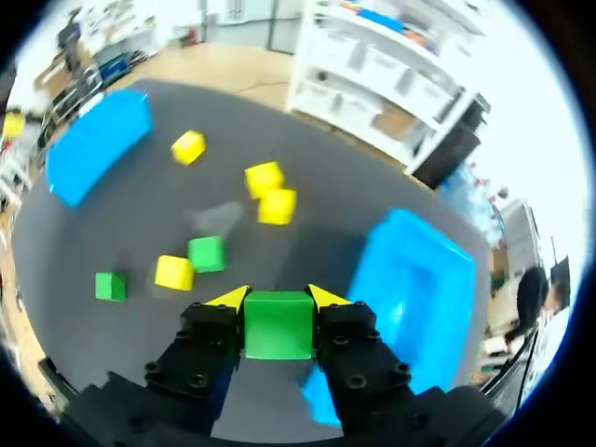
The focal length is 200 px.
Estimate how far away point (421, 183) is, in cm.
135.6
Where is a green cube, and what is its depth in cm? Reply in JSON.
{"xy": [277, 317], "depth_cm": 8.5}
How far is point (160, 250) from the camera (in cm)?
20.3
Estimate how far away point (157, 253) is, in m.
0.20
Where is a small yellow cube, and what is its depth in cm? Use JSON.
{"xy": [264, 177], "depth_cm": 23.2}
